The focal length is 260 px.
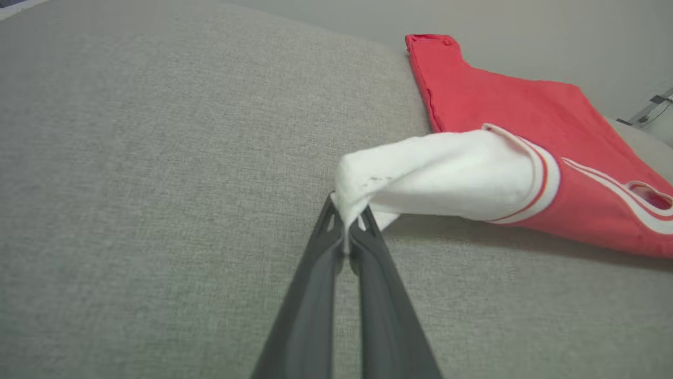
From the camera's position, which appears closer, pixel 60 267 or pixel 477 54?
pixel 60 267

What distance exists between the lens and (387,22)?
1.758 feet

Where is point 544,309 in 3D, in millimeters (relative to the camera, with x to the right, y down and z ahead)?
(128, 79, 152)

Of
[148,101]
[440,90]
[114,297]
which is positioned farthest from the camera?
[440,90]

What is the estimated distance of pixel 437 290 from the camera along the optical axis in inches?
5.60

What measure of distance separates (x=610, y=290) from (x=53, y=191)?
35.0 centimetres

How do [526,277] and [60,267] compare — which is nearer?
[60,267]

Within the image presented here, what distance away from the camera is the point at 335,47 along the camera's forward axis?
0.29 meters

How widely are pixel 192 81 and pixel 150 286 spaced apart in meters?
0.15

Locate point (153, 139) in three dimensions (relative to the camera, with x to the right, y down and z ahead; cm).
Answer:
(-11.1, -2.5, 15.4)

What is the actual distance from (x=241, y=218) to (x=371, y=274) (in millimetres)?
92

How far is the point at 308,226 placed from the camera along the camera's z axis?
0.472 ft

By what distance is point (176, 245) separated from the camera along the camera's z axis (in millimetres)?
123

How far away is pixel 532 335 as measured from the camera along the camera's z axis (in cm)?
14.2

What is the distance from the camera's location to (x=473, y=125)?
0.24 meters

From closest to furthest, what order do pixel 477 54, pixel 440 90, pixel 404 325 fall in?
pixel 404 325, pixel 440 90, pixel 477 54

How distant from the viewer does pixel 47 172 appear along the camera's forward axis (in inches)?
5.03

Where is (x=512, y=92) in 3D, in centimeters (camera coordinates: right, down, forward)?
(22.7, -11.3, 32.5)

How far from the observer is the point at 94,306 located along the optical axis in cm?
10.2

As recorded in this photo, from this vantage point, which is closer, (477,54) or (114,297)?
(114,297)

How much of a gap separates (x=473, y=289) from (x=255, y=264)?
12.3 cm

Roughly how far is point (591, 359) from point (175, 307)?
229 millimetres

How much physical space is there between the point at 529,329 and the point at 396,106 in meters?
0.19
